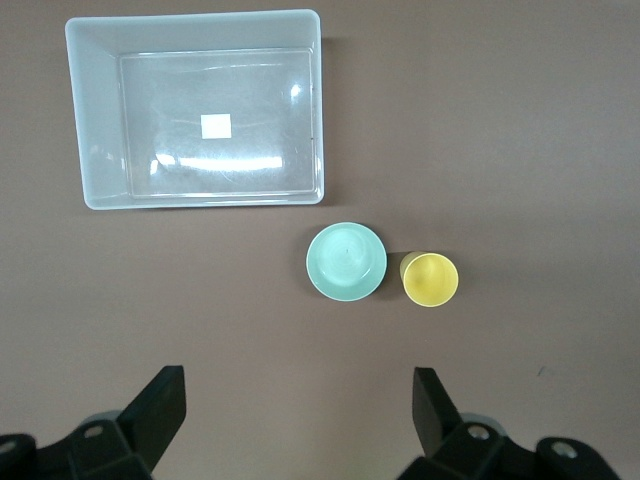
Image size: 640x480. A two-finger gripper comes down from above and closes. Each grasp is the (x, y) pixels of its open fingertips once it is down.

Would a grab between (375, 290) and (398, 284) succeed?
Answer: No

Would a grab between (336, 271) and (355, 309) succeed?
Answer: Yes

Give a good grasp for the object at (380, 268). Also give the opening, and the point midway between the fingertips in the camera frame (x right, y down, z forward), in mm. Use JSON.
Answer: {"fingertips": [[366, 256], [389, 249]], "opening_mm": 39, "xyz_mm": [86, 14, 610]}

